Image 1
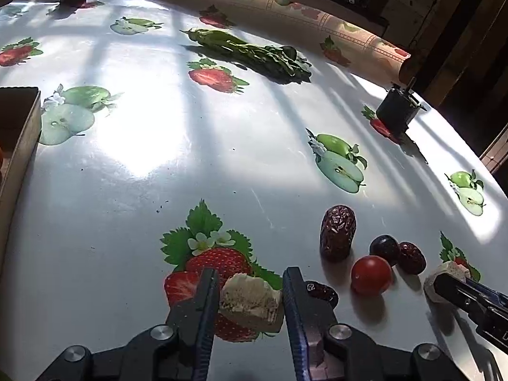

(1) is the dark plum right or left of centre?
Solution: right
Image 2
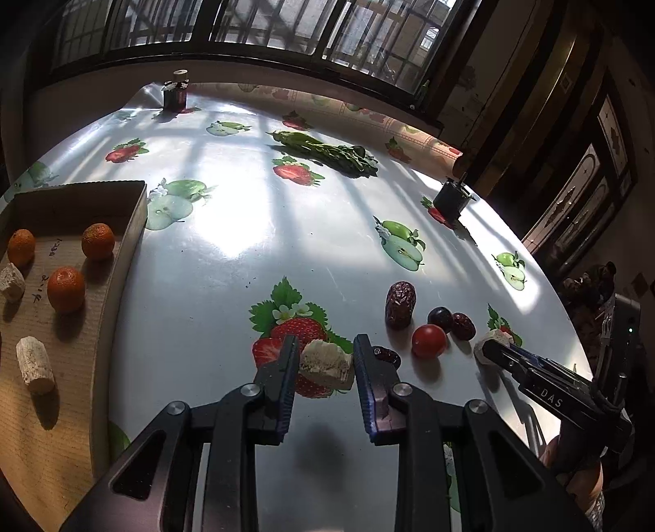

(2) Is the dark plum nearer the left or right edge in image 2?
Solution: right
